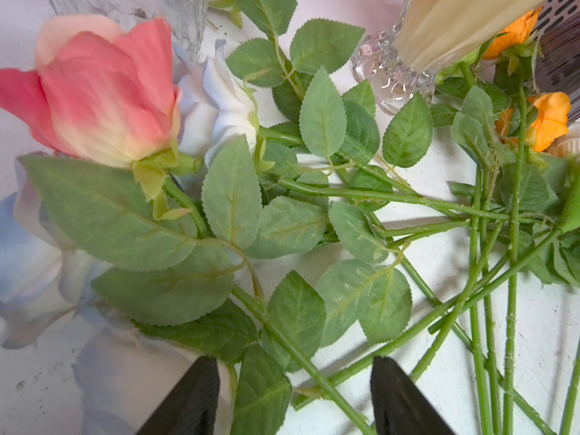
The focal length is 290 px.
Input: Determine where the soft orange rose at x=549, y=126 lies with respect to the gripper's fingertips, reporting x, y, z in centimetres with camera axes x right, y down, z forward.
Output: [26.6, -12.8, 20.7]
